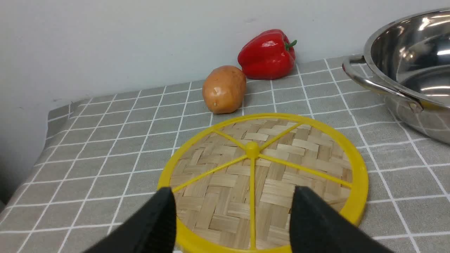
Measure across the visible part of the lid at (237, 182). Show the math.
True size ≈ 21.5 cm
Endpoints: (159, 182), (367, 182)
Apparent size = 367 − 159 = 208 px
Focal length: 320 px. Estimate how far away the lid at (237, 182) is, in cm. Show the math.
Distance = focal length × true size / apparent size = 320 × 21.5 / 208 = 33.1 cm
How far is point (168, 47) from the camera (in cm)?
55.6
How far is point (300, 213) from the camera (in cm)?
10.3
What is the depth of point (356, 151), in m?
0.338
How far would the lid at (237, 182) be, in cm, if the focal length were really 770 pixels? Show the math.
Distance = focal length × true size / apparent size = 770 × 21.5 / 208 = 79.6 cm
